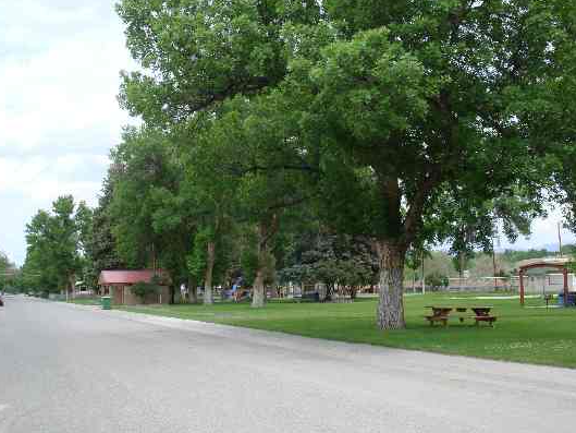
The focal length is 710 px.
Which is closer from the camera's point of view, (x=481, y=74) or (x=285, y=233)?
(x=481, y=74)

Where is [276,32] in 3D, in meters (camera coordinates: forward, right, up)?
(22.29, -0.38, 5.77)

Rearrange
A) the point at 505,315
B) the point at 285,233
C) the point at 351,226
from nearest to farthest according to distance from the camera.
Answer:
the point at 351,226, the point at 505,315, the point at 285,233

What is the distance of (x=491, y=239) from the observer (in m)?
25.5

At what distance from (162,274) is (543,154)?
58.2 meters

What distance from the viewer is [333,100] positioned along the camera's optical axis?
57.0ft

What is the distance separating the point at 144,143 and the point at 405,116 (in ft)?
162

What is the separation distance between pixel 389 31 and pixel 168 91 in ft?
30.2

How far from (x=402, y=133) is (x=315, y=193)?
5275 millimetres

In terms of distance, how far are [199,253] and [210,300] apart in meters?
4.77

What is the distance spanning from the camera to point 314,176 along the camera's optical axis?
81.4 ft

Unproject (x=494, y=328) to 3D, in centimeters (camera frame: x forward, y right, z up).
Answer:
(2364, 692, -375)

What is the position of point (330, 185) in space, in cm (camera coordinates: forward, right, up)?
(2332, 140, 100)

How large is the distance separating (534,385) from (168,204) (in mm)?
53107

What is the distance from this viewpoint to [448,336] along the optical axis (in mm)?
20869

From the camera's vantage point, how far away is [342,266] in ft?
229

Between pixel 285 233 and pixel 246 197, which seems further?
pixel 285 233

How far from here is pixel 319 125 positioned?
1909cm

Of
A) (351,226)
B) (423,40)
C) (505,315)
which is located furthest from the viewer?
(505,315)

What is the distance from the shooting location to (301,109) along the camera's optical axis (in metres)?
20.3

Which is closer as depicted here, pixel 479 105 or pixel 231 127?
pixel 479 105

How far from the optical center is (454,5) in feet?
60.8

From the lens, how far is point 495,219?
179 feet
